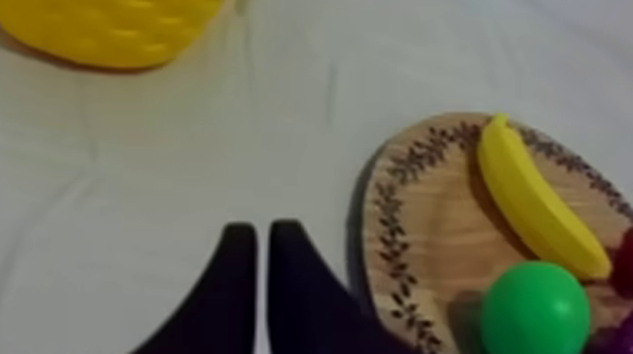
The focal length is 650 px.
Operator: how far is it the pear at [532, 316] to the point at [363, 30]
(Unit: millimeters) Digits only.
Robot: 320
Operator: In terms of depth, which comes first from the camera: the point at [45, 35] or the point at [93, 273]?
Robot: point at [93, 273]
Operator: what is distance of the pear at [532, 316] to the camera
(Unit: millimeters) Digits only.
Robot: 337
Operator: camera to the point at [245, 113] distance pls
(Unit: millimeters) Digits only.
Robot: 432
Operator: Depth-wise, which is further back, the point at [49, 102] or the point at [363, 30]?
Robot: point at [363, 30]
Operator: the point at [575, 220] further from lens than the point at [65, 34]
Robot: yes
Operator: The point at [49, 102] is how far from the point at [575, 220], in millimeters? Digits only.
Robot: 366
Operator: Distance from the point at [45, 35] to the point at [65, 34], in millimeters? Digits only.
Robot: 14
